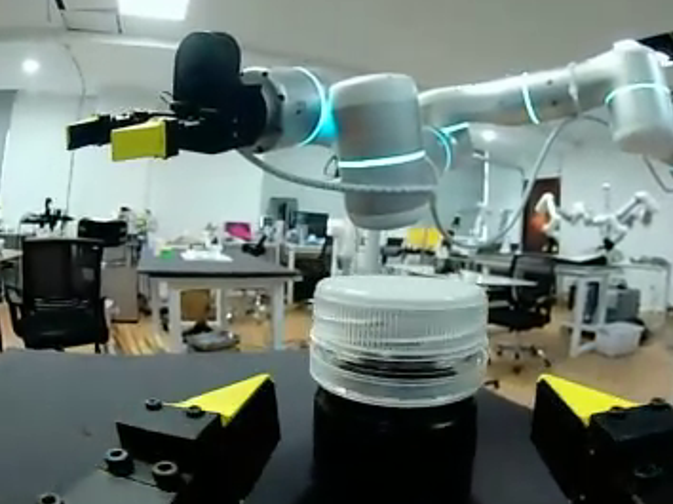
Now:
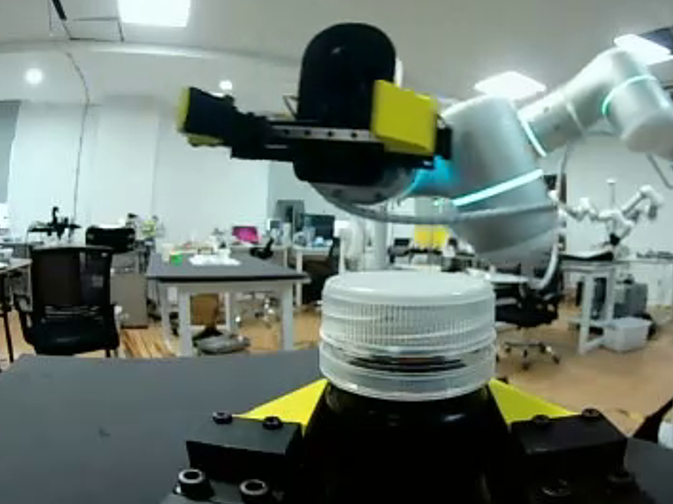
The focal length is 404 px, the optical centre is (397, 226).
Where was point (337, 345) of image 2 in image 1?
[327, 347]
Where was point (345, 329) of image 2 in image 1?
[336, 332]
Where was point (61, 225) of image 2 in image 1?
[54, 217]
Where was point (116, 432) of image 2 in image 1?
[99, 430]
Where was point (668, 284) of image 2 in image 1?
[660, 290]
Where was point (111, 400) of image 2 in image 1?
[95, 396]
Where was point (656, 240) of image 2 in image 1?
[650, 246]
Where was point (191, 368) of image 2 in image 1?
[177, 364]
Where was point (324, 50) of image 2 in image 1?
moved
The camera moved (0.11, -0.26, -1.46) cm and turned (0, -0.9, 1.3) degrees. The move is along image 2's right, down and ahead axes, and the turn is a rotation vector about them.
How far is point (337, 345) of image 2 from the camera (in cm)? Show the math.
Same point in image 1: (327, 347)
Lens distortion: small
Corrected for the turn = (327, 347) rotated by (0, 0.9, -1.3) degrees = (336, 348)
Disparity in y = 348 - 345 = 3 px, too small to triangulate
Depth by eye ≈ 9.3 cm
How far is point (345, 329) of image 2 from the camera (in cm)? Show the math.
Same point in image 1: (336, 332)
Lens distortion: small
Corrected for the turn = (336, 332) rotated by (0, 0.9, -1.3) degrees = (345, 333)
Disparity in y = 333 - 329 = 4 px, too small to triangulate
Depth by eye ≈ 9.2 cm
